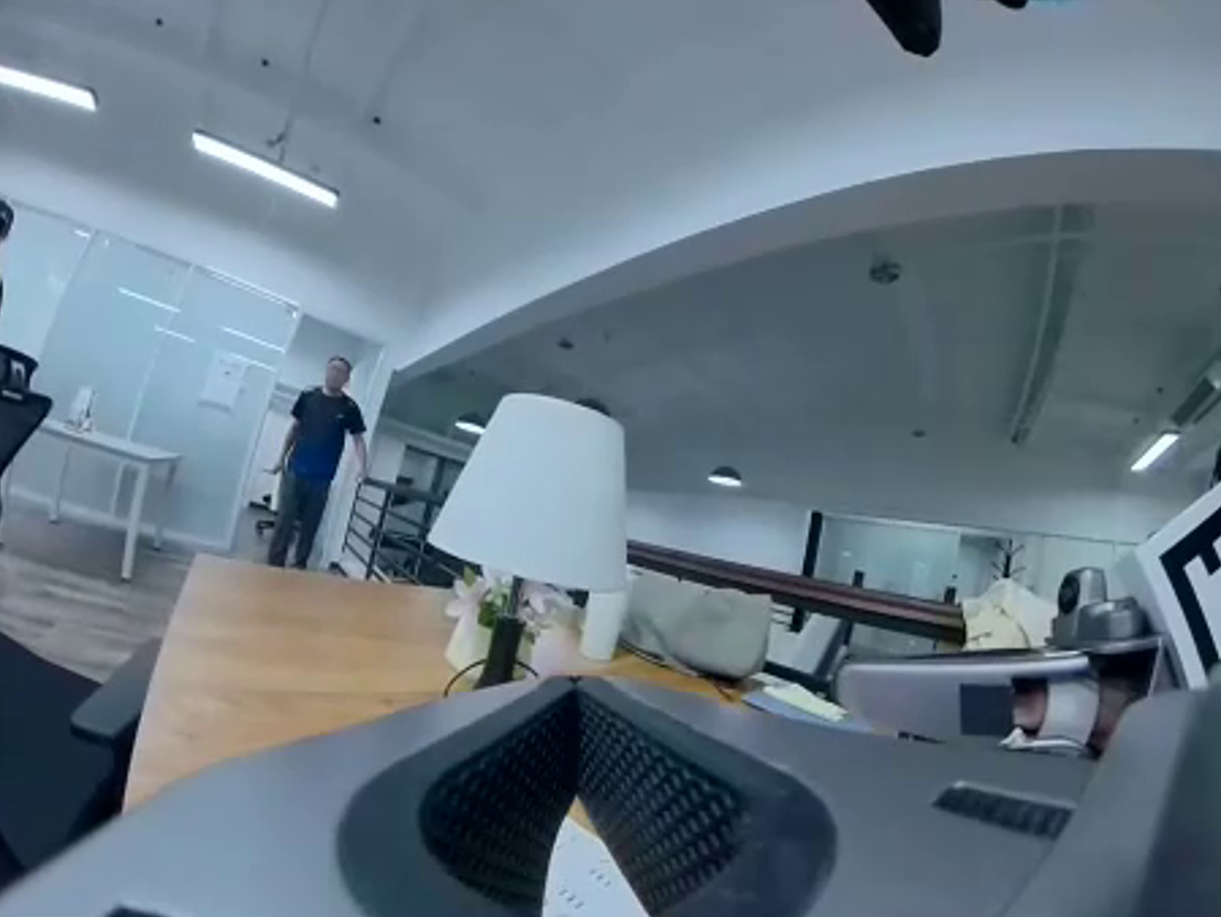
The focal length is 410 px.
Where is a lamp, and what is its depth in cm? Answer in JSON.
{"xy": [538, 500], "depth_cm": 36.1}
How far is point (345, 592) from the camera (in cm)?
75.4
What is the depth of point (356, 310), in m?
3.630
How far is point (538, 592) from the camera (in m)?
0.549
